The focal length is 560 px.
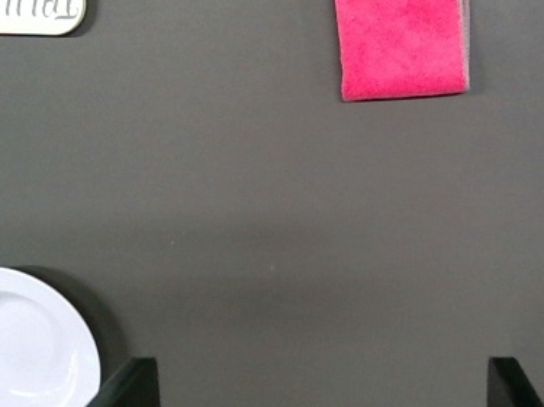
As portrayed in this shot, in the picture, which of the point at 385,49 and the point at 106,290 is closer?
the point at 385,49

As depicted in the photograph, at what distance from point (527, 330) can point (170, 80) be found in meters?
0.450

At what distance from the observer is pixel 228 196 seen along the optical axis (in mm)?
603

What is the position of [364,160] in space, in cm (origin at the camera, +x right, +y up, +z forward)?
(9.4, 4.4, 55.7)

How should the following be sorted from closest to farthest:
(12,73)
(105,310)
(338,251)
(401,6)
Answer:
1. (401,6)
2. (338,251)
3. (12,73)
4. (105,310)

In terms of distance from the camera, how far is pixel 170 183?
0.616 meters

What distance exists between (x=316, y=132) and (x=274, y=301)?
19.1cm

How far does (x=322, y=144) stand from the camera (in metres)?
0.565

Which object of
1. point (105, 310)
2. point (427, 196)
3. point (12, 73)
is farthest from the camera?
point (105, 310)

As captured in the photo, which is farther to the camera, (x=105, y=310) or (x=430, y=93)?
(x=105, y=310)

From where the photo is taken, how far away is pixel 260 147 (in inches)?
22.89

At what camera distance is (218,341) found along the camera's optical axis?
2.122ft

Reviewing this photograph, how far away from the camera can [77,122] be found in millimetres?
625

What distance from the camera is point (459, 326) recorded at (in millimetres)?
574

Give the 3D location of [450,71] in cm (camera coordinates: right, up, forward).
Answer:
(16.5, 12.2, 49.9)

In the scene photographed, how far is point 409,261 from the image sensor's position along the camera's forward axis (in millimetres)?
571

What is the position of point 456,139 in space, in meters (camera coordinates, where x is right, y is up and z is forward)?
(0.180, 0.063, 0.530)

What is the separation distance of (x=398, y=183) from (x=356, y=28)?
0.157m

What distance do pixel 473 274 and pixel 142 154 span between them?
1.207ft

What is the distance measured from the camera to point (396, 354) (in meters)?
0.598

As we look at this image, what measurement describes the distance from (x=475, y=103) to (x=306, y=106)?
165mm

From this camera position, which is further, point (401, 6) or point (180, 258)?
point (180, 258)

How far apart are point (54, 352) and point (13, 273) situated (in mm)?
109
